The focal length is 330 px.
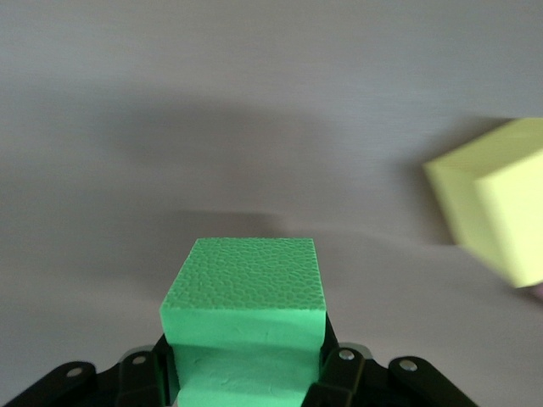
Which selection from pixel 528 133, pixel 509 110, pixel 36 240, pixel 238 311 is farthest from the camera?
pixel 36 240

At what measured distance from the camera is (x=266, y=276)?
5.17 inches

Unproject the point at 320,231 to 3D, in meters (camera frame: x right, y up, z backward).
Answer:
(0.031, -0.018, -0.220)

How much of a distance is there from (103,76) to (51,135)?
0.054 m

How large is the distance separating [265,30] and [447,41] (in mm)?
106

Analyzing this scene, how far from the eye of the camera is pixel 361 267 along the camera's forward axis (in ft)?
0.737

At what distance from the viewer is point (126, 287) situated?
237 mm

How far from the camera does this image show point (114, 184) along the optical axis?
21.9 centimetres

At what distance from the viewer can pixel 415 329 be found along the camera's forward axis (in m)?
0.234

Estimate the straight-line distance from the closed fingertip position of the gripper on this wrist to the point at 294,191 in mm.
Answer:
89

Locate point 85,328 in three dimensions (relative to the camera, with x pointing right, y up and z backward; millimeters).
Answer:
(-143, -94, -246)

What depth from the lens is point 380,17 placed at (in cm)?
18.8

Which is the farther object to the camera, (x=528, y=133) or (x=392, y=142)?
(x=392, y=142)

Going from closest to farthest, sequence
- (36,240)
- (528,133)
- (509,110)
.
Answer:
(528,133), (509,110), (36,240)

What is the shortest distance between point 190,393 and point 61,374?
0.046 metres

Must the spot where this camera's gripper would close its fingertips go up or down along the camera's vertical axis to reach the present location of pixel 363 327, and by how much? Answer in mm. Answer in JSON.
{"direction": "down", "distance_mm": 29}

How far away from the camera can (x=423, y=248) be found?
219 mm

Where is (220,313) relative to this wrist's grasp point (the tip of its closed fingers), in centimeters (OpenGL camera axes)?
(-0.8, 2.2, 5.0)

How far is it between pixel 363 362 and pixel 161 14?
209 mm

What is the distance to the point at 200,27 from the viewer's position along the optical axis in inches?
7.63

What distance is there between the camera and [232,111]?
0.205 metres

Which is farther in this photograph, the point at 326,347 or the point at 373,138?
the point at 373,138

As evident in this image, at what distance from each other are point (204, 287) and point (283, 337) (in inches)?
1.37

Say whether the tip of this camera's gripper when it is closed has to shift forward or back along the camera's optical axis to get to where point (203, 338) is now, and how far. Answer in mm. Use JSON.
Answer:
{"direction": "back", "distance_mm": 46}

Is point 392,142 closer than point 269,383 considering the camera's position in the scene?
No

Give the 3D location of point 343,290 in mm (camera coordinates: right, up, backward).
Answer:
(49, -60, -229)
